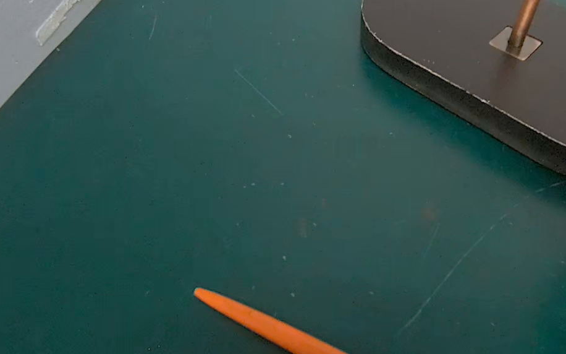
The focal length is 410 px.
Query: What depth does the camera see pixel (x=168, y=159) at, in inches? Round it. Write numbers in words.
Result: Nine inches
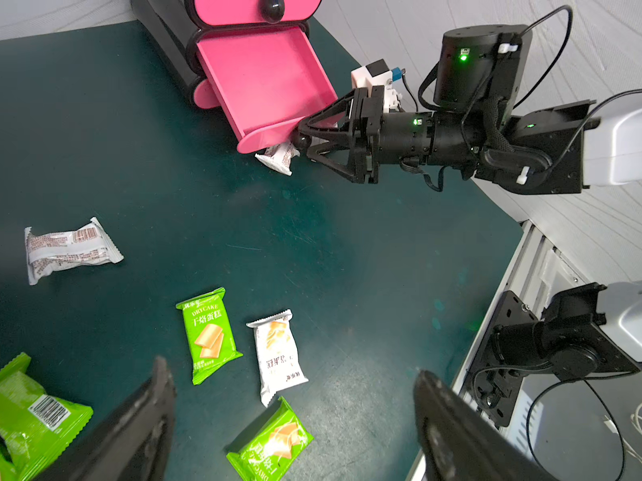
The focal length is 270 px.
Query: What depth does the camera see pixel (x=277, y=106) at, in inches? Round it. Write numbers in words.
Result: Fifteen inches
